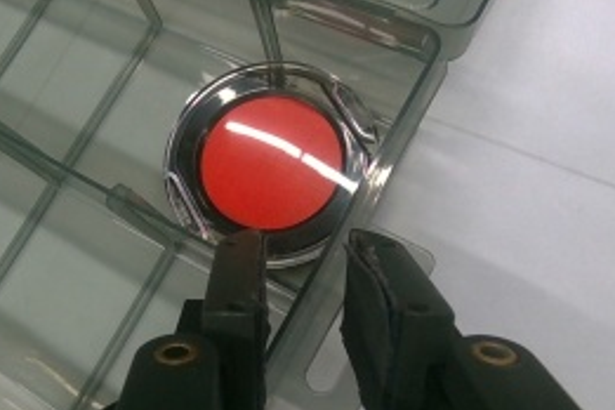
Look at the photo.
| the red disc observed depth | 142mm. |
| width of the red disc in scene | 39mm. |
